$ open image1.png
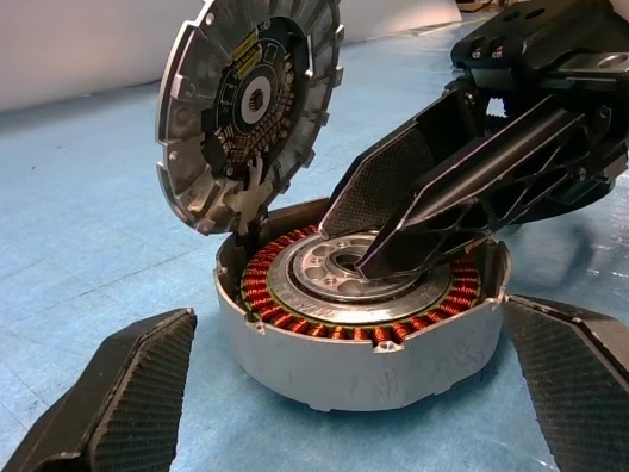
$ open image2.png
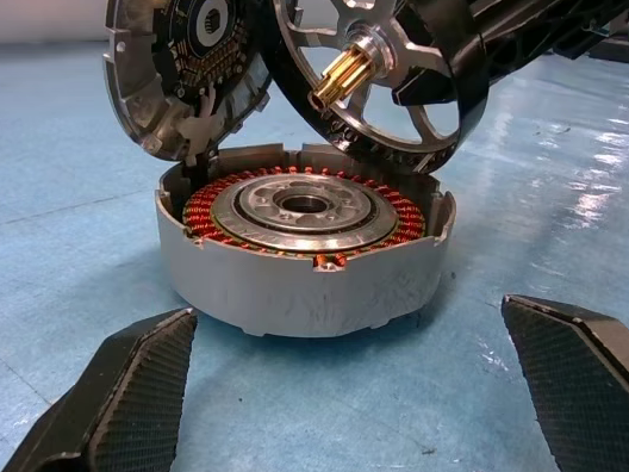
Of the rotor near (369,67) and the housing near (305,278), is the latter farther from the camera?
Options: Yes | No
No
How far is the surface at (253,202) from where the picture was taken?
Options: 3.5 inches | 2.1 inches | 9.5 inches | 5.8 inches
5.8 inches
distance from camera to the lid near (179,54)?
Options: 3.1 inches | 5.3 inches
5.3 inches
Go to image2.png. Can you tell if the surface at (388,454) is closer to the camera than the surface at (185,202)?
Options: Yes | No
Yes
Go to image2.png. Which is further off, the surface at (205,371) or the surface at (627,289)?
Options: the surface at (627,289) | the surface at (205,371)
the surface at (627,289)
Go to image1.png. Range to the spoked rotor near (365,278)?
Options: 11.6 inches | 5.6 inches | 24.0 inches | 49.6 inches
5.6 inches
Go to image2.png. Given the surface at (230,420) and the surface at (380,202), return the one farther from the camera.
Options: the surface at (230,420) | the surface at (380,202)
the surface at (380,202)
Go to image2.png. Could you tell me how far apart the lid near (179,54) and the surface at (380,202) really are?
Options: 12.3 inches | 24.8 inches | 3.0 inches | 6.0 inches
3.0 inches
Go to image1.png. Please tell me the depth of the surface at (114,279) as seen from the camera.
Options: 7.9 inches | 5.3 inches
7.9 inches
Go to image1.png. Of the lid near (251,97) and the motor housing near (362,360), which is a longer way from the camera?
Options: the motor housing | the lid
the lid
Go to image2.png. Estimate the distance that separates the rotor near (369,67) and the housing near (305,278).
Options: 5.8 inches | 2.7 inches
2.7 inches
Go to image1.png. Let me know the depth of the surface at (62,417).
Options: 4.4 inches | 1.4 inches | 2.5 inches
2.5 inches
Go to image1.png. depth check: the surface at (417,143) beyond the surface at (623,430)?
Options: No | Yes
Yes
